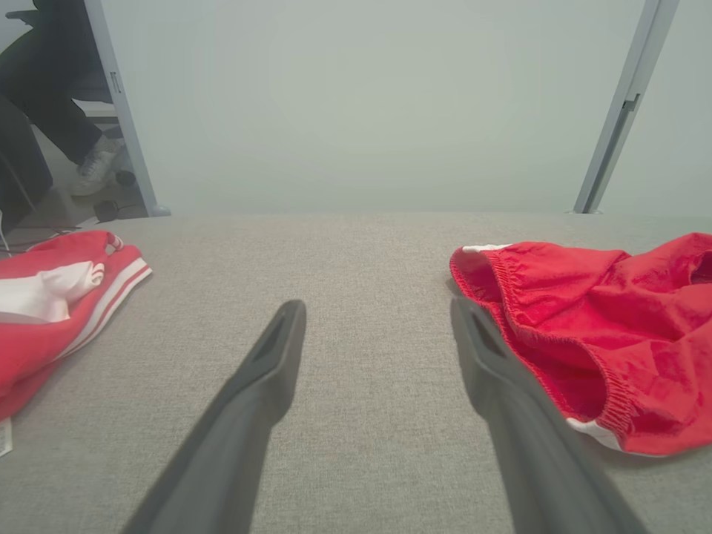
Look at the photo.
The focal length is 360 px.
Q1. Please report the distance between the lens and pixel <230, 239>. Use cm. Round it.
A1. Looks like 44 cm.

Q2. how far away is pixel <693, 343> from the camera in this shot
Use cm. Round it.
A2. Its depth is about 23 cm.

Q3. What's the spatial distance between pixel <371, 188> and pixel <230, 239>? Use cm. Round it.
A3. I get 45 cm.

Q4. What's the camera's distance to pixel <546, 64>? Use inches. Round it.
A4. About 27 in from the camera.

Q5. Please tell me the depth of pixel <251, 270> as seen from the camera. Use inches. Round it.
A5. The depth is 15 in.

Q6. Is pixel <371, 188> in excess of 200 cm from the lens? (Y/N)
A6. N.

